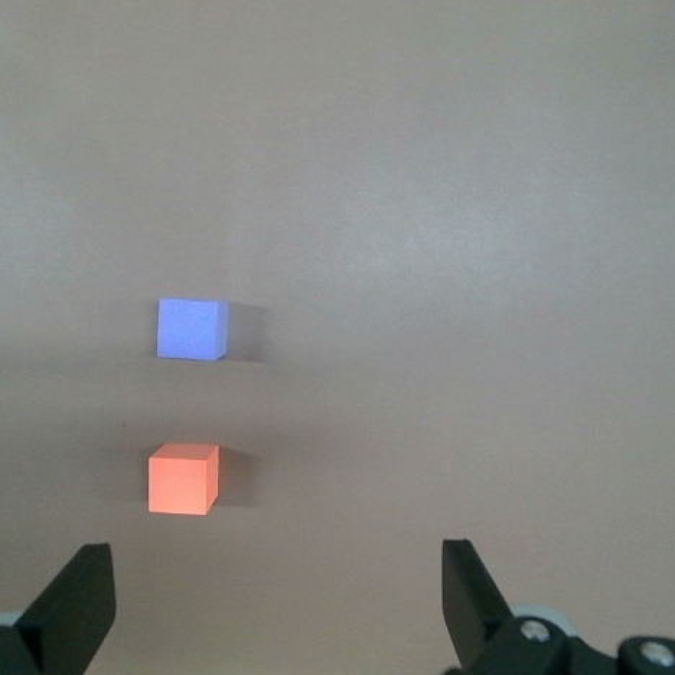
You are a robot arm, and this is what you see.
Looking across the image horizontally, which side of the gripper fingers is the blue block at (191, 325) on?
left
Which vertical direction in the frame gets the blue block at (191, 325) over to the orange block at (182, 469)?
down
The orange block at (182, 469) left or right of gripper?
left
